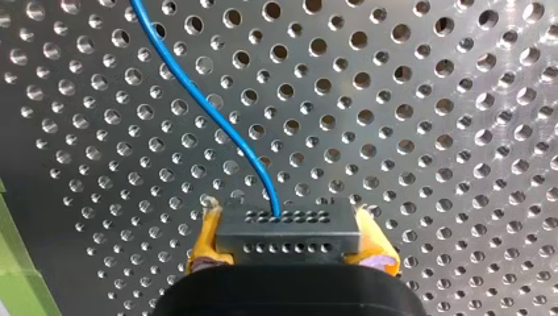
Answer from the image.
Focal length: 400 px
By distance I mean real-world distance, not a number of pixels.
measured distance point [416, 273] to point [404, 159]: 3 inches
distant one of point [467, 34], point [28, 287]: point [28, 287]
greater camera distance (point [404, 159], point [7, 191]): point [7, 191]
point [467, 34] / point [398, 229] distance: 5 inches
